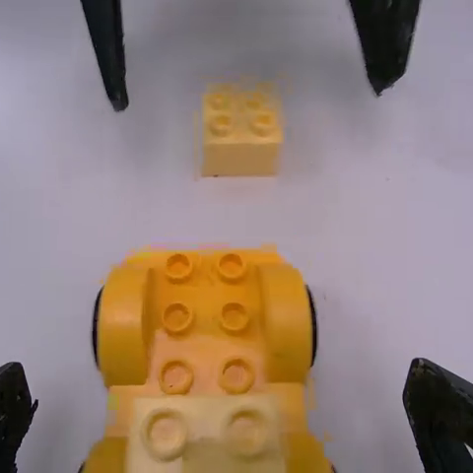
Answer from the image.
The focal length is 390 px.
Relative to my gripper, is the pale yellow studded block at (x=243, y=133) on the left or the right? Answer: right
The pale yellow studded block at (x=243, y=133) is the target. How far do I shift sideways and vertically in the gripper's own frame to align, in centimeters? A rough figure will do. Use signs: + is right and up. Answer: [1, 4]
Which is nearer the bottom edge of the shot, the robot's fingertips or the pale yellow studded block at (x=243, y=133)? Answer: the robot's fingertips
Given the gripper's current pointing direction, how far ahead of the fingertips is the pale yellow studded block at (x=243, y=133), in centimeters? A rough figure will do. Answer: 9
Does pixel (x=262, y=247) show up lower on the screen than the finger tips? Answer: no
